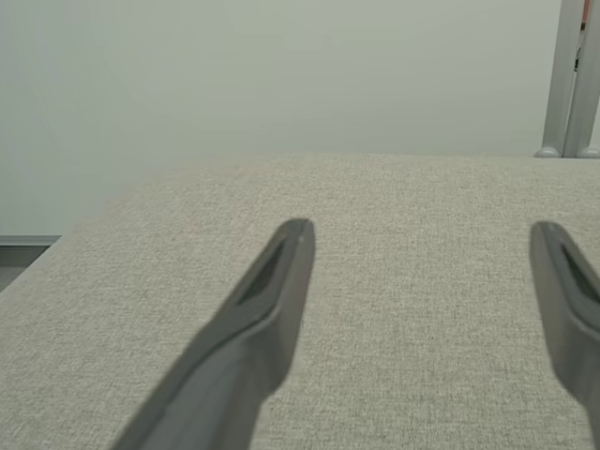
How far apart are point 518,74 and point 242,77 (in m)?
0.390

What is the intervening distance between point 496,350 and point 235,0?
24.16 inches

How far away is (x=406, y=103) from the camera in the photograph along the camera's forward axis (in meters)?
0.738

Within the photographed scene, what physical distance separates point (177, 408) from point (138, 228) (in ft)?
1.166

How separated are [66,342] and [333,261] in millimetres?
152

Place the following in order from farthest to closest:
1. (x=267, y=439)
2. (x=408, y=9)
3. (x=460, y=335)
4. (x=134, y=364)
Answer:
(x=408, y=9), (x=134, y=364), (x=460, y=335), (x=267, y=439)

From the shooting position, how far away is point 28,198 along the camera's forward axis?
93.9cm

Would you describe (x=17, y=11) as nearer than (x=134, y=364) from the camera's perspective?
No

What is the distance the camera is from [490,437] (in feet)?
0.699

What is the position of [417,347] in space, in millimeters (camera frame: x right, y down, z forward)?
(59, 62, 259)

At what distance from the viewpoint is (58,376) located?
290 millimetres

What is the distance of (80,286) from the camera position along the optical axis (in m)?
0.359

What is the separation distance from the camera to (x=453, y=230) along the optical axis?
0.340m

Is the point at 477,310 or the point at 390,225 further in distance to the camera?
the point at 390,225

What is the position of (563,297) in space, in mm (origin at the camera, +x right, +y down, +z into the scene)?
(43, 12, 79)

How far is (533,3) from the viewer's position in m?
0.634

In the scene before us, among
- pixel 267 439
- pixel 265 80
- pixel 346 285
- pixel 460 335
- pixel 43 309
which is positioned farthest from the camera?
pixel 265 80

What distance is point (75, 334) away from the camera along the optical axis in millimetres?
317

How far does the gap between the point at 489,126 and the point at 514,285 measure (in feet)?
1.666

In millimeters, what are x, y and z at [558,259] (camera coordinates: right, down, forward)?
(46, 6, 86)

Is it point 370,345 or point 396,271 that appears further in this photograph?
point 396,271

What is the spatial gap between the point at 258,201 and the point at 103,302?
0.130 m

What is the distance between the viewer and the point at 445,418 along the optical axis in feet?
0.737
